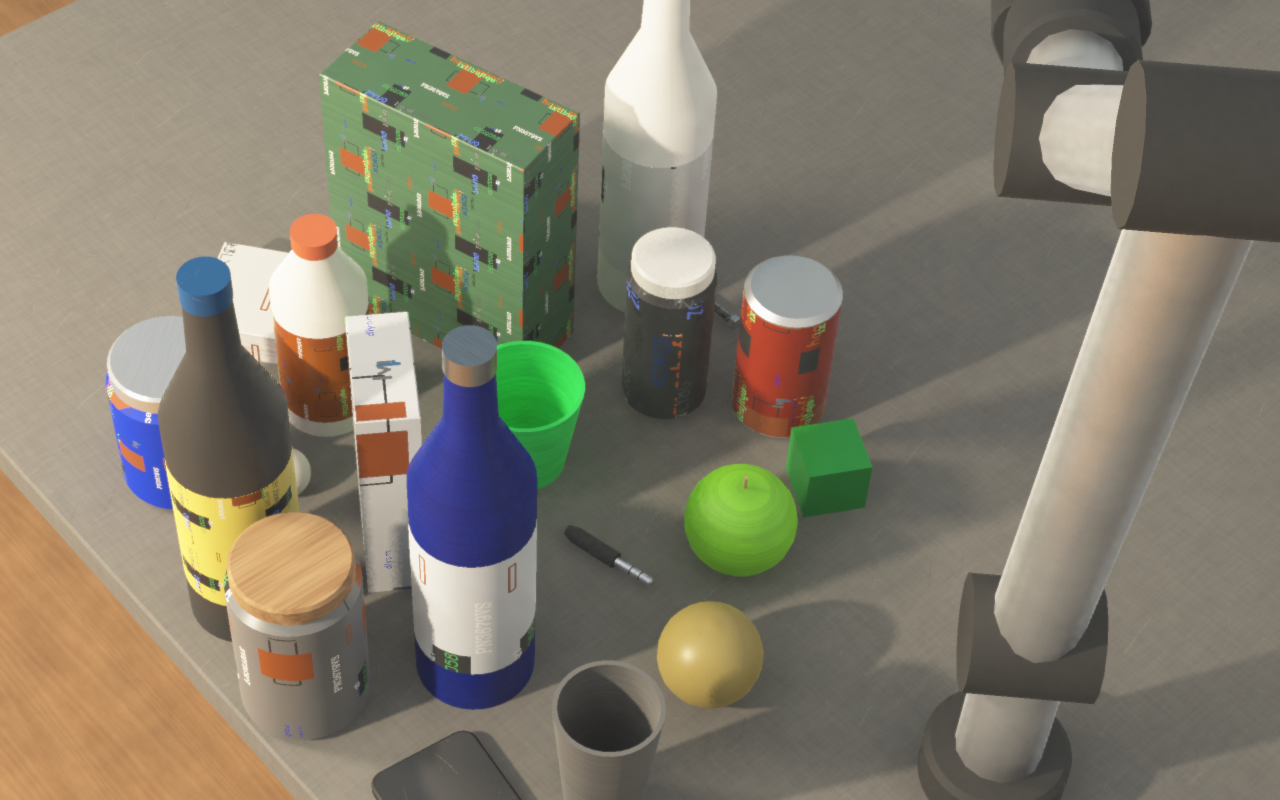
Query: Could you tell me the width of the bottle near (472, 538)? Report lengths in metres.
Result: 0.07
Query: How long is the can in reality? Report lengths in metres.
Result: 0.13
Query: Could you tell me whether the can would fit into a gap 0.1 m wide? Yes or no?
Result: yes
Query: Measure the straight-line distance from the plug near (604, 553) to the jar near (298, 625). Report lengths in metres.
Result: 0.25
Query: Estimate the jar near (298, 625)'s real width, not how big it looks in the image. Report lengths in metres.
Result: 0.08
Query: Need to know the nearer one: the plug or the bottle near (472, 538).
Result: bottle
